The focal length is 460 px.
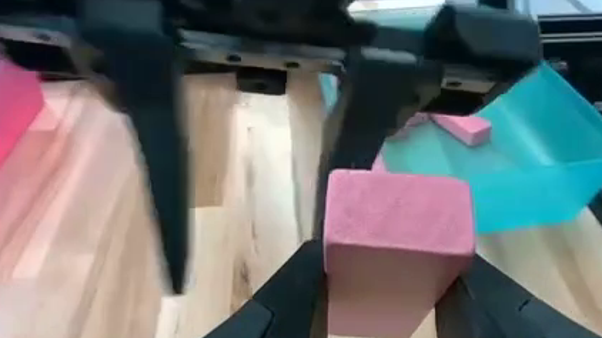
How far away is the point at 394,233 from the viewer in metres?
0.079

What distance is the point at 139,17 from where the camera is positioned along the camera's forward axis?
5.47 inches

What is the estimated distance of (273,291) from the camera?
0.254 ft

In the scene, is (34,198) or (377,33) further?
(34,198)

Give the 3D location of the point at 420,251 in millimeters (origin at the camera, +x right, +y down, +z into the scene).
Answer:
(21, 14, 78)

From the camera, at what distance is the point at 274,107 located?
47.1 centimetres

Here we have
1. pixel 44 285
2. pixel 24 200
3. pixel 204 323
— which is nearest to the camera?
pixel 204 323

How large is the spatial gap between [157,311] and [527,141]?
0.337 m

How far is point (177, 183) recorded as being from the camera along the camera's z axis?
5.63 inches

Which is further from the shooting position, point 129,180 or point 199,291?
point 129,180

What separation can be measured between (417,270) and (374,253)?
1.0 cm

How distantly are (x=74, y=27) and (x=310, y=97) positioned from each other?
35.3cm

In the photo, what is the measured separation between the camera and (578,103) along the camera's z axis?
34.8 centimetres

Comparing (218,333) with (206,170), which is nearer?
(218,333)

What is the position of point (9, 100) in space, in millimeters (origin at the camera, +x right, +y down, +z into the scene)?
(-255, -60, 425)

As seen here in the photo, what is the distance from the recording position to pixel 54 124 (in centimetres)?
46.0

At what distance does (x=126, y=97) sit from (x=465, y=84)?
0.113 meters

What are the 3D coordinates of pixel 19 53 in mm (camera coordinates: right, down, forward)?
(-89, -36, 153)

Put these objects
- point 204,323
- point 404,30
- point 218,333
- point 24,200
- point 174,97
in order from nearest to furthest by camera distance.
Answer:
1. point 218,333
2. point 174,97
3. point 404,30
4. point 204,323
5. point 24,200

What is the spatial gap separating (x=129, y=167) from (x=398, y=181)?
1.188 feet

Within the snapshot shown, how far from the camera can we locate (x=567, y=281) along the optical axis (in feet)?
0.975

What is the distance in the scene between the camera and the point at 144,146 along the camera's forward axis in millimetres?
142

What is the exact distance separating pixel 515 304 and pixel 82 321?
11.44 inches
